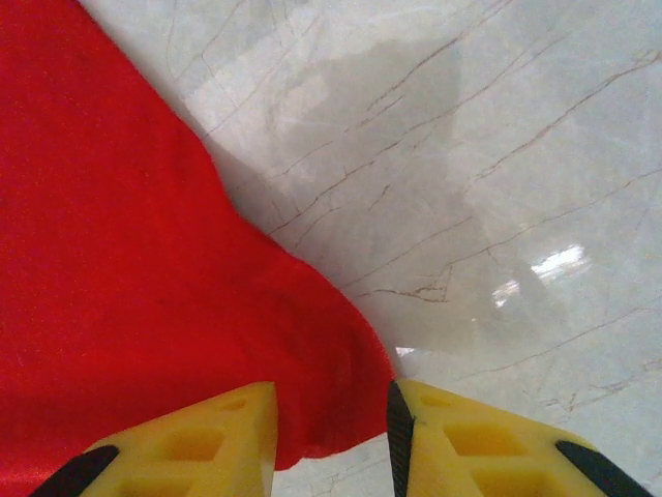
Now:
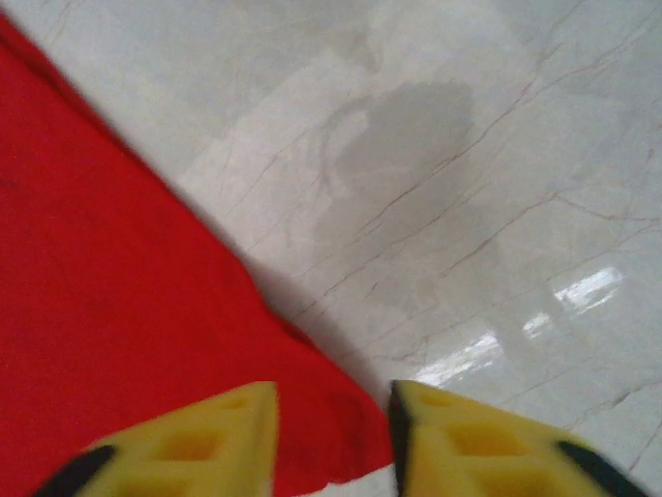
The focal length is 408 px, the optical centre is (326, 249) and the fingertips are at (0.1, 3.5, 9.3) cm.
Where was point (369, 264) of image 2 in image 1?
[381, 157]
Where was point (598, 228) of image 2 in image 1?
out of view
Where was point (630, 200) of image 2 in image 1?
out of view
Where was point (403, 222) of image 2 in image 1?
[435, 93]
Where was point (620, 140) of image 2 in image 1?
out of view
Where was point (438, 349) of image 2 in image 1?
[463, 281]
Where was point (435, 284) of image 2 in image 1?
[471, 187]
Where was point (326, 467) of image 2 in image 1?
[302, 436]
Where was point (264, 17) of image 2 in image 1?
out of view
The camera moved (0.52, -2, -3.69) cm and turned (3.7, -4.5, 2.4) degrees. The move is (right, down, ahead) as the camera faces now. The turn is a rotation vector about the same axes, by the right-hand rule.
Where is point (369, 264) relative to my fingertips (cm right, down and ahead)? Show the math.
Match in image 1: (381, 157)
Lens distortion: small
Without the rotation = (381, 157) rotated by (-3.7, 4.5, -2.4) degrees = (410, 180)
Disparity in y = 180 - 264 = -84 px
Pixels from centre = 180 - 249 = -69 px
Depth = (focal length * move down - pixels from centre * move ahead) / disparity = (408 * (-2) - (-69) * (-3.69)) / (-84) = (-816 - 254.61) / (-84) = -1070.61 / (-84) = 12.7 cm
Right of the camera = (x - centre x) * depth / focal length = (369 - 326) * 12.7 / 408 = 1.3 cm
Down from the camera = (y - centre y) * depth / focal length = (264 - 249) * 12.7 / 408 = 0.5 cm
From the fingertips = (right, down, depth) - fingertips = (1.3, 0.5, 12.7) - (0.1, 3.5, 9.3) = (1.2, -3.0, 3.4) cm
Between the fingers? no
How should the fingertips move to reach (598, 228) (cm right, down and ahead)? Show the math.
Match in image 1: out of view, so can't triangulate
Depth: about 11.1 cm
Right of the camera = (x - centre x) * depth / focal length = (598 - 326) * 11.1 / 408 = 7.4 cm
Down from the camera = (y - centre y) * depth / focal length = (228 - 249) * 11.1 / 408 = -0.6 cm
From the fingertips = (right, down, depth) - fingertips = (7.4, -0.6, 11.1) - (0.1, 3.5, 9.3) = (7.3, -4.1, 1.8) cm
Between the fingers? no
